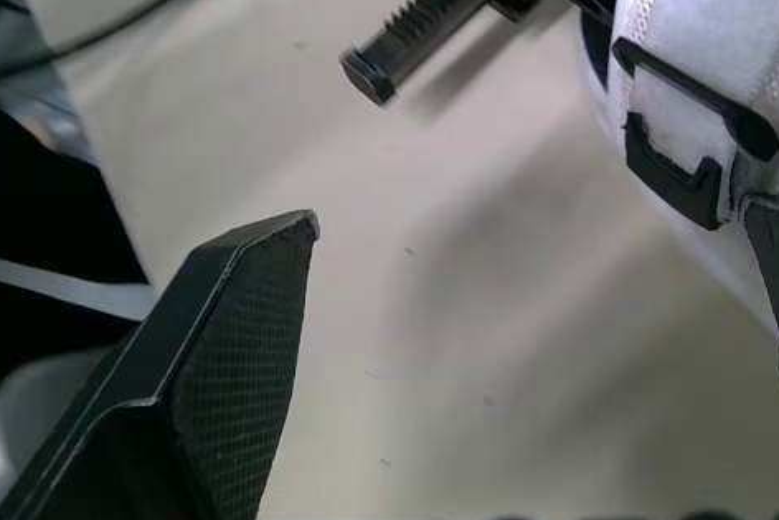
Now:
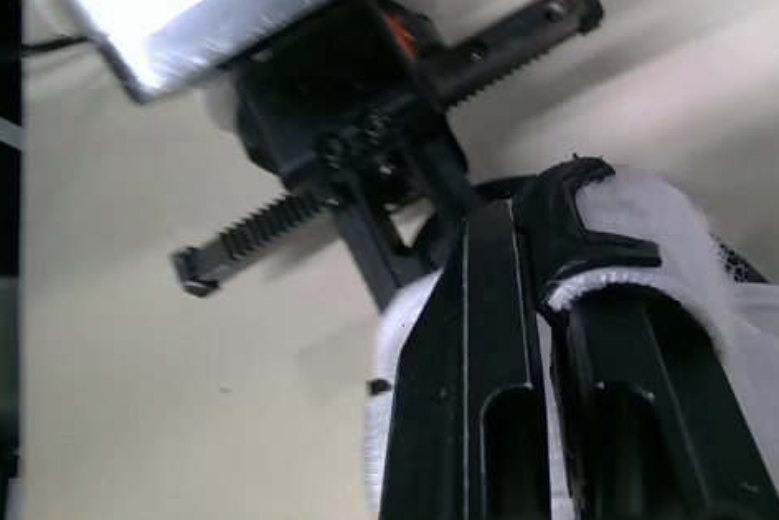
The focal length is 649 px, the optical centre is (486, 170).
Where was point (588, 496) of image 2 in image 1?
on the gripper
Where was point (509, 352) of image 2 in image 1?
on the gripper
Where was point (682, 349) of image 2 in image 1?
on the gripper
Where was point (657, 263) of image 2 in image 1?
on the gripper
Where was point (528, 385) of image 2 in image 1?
on the gripper
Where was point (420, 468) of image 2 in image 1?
on the gripper
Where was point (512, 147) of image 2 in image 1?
out of view
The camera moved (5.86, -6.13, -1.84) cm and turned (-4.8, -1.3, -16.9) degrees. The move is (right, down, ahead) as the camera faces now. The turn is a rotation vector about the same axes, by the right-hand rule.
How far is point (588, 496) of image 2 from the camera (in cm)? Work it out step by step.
Same point in image 1: it moves with the camera, so can't triangulate
Depth by eye ≈ 6.1 cm
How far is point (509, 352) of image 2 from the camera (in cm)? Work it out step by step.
Same point in image 1: it moves with the camera, so can't triangulate
Depth by eye ≈ 6.2 cm
